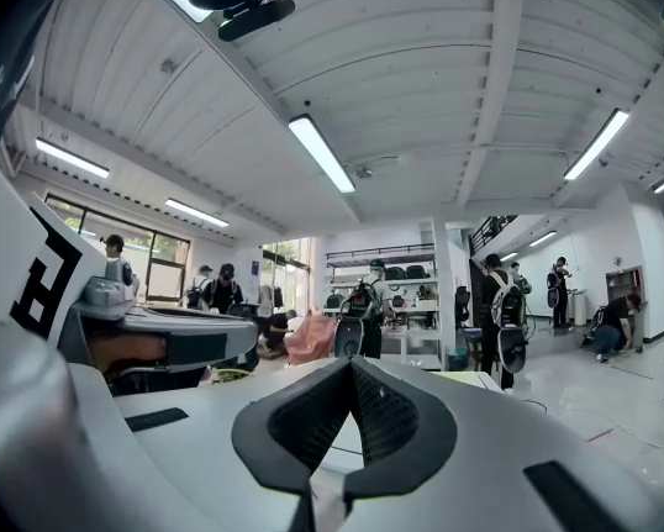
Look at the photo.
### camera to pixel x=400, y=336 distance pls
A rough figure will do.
2.0 m

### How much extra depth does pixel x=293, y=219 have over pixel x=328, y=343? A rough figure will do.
1.3 m

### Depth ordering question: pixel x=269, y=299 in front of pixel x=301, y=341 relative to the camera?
no

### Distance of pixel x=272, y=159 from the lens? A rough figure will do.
2.2 m

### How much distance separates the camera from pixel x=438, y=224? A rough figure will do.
2.9 m

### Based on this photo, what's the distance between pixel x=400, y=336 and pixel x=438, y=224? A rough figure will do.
2.1 m

